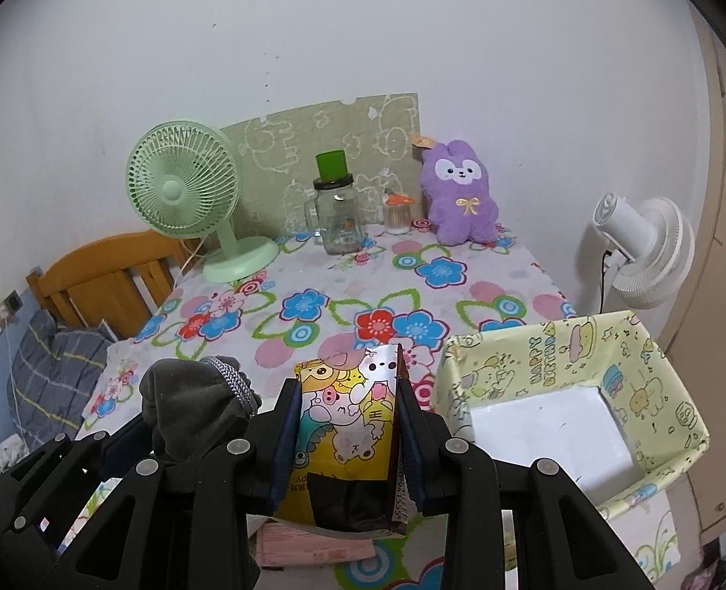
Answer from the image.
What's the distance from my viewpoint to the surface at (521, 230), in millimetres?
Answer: 677 millimetres.
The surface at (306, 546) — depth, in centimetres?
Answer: Maybe 17.0 centimetres.
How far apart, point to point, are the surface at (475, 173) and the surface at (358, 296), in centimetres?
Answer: It's about 32.8 centimetres.
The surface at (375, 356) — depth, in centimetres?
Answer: I'd estimate 11.7 centimetres.
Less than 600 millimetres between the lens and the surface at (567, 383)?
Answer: yes
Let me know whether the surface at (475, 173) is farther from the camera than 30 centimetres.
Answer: yes
